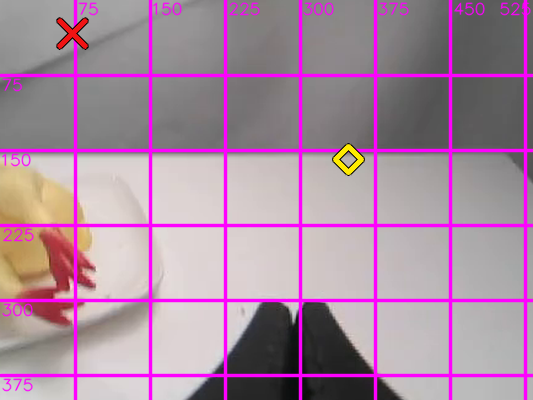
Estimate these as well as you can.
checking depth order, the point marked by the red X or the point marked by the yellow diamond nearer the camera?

the point marked by the yellow diamond

